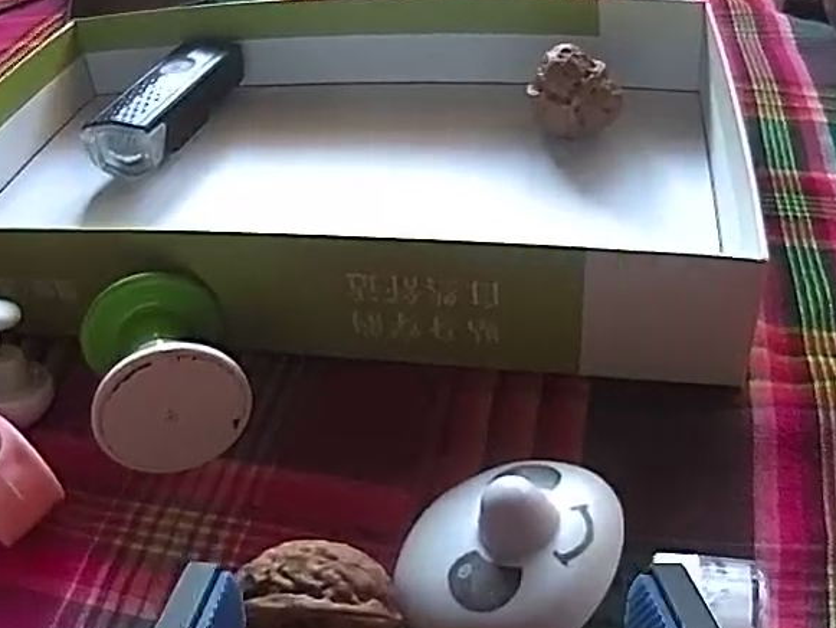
**Question:** Suppose someone pokes the green-and-white spool so it slides right in the picture; does it go toward the centre or away from the centre of the frame?
**Answer:** Toward the centre.

**Question:** Which way would a fan aimed from the white egg-shaped gadget at the green-and-white spool push the air, right or left as seen by the camera?
**Answer:** Left.

**Question:** If someone denied that the white egg-shaped gadget is nearer the camera than the knobbly nut at (573, 90), would they be right or wrong?
**Answer:** Wrong.

**Question:** Suppose you list the objects from nearest to farthest relative to the camera. Is the white egg-shaped gadget listed later than the knobbly nut at (573, 90)?
**Answer:** No.

**Question:** Switching this landscape shot to portrait by rotating it 90 degrees to the left, is the white egg-shaped gadget below or above the walnut?
**Answer:** Above.

